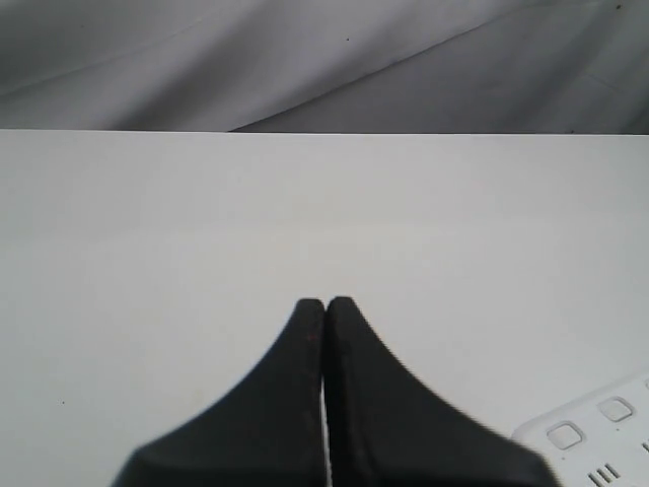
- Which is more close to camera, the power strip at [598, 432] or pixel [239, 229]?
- the power strip at [598, 432]
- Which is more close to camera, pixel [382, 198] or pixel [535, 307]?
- pixel [535, 307]
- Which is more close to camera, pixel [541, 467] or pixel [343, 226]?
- pixel [541, 467]
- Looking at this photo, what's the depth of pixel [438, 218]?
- approx. 51.4 centimeters
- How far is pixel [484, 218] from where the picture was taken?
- approx. 51.8 centimeters
